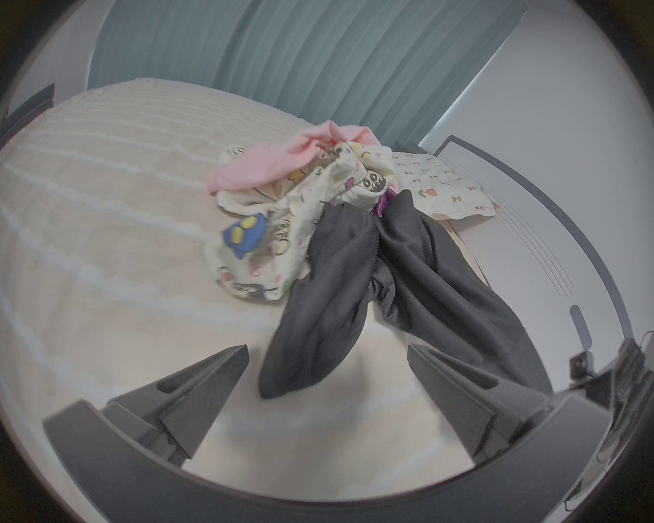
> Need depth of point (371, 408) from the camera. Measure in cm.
12.9
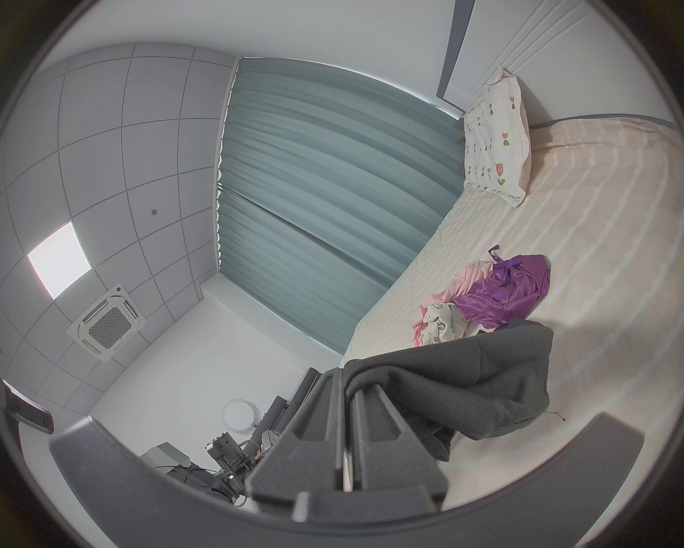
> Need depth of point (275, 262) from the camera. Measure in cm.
242.8
